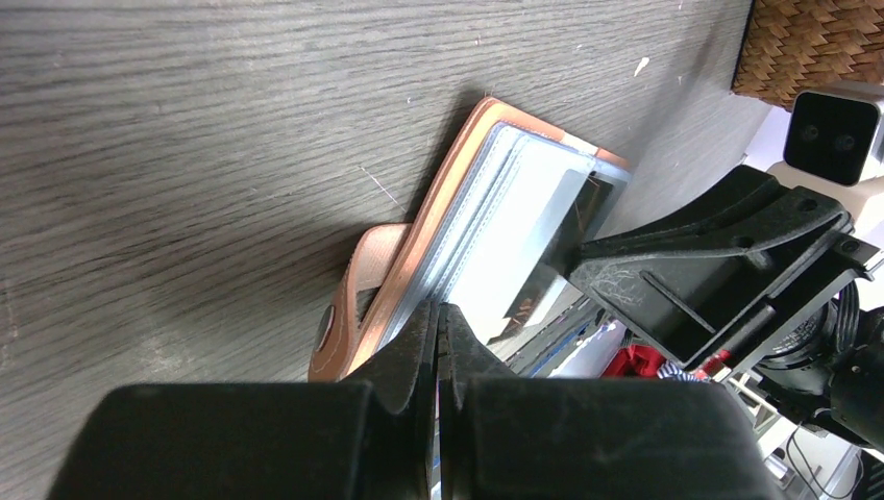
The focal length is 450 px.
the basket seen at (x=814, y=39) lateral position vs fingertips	21 centimeters to the right.
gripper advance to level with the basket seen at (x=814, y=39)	17 centimeters.
